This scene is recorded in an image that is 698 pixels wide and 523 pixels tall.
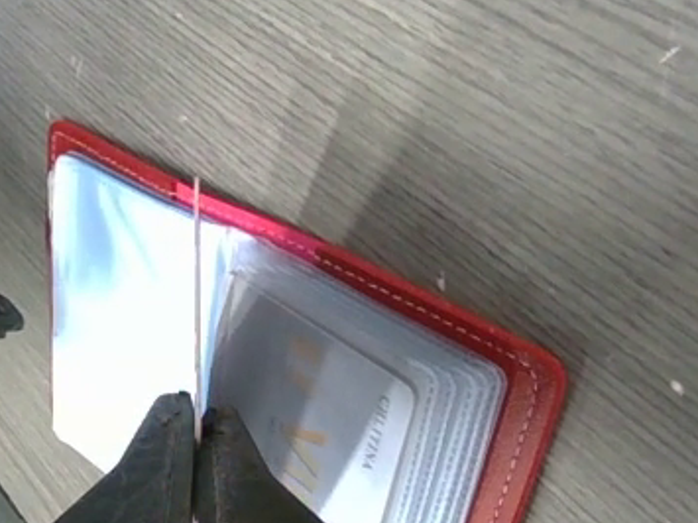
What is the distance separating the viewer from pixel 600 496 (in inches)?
6.13

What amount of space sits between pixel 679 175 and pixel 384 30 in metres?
0.06

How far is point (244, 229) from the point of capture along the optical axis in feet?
0.63

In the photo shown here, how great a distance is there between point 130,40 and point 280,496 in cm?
14.6

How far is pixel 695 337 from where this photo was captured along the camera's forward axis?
139 millimetres

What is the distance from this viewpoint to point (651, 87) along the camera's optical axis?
0.14 metres

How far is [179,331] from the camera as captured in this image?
0.670ft

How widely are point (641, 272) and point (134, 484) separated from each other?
0.09 m

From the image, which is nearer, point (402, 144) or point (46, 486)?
point (402, 144)

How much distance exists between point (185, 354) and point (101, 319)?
38 mm

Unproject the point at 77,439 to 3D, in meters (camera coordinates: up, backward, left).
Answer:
(-0.056, -0.255, 0.085)

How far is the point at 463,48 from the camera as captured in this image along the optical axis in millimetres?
153

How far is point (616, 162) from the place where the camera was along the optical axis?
14.1cm

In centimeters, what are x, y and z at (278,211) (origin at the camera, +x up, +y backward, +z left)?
(1.1, -19.0, 1.6)

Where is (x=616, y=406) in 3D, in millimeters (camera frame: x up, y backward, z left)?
(-25, -150, -44)

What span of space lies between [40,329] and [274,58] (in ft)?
0.48

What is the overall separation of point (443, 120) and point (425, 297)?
0.110 ft

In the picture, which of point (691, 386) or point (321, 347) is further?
point (321, 347)

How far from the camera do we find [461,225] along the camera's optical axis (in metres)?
0.16

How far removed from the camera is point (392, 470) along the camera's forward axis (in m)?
0.16

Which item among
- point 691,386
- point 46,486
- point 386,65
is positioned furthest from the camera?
point 46,486

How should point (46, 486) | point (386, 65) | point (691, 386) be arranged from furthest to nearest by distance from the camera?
point (46, 486)
point (386, 65)
point (691, 386)

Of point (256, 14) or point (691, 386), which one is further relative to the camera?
point (256, 14)
